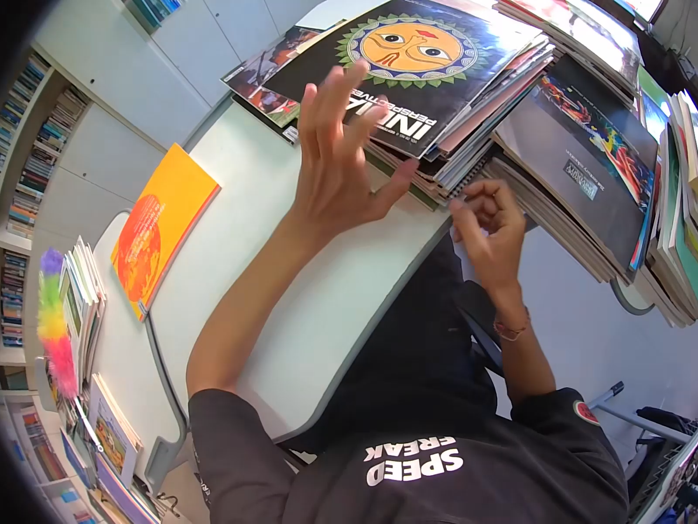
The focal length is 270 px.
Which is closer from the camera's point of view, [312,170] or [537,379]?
[312,170]

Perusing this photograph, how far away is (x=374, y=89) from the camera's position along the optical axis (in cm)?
21.4

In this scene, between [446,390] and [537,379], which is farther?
[446,390]

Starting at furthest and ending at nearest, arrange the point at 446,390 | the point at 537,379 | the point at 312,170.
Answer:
the point at 446,390, the point at 537,379, the point at 312,170

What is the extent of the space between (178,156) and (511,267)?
57.7 cm

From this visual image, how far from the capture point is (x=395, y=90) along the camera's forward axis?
207 millimetres

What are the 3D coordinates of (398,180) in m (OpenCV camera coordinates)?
(0.045, -0.076, 0.237)

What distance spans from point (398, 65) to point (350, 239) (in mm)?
213

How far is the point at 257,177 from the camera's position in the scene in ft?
1.213

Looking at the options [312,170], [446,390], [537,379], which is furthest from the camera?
[446,390]

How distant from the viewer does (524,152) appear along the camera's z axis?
0.224 metres

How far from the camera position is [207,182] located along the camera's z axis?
388mm

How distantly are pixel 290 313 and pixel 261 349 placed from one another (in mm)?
69

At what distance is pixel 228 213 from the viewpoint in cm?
37.4

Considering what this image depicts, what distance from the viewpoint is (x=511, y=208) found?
0.779 ft

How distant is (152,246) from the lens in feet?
1.299

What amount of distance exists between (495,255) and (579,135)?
0.212 m

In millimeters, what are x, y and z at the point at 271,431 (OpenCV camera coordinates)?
(-113, 232, 303)

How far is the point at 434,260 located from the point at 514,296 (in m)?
0.235

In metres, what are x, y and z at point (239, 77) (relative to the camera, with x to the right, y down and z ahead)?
(-0.235, -0.369, 0.414)

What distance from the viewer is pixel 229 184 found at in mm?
379

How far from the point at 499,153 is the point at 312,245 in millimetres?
231
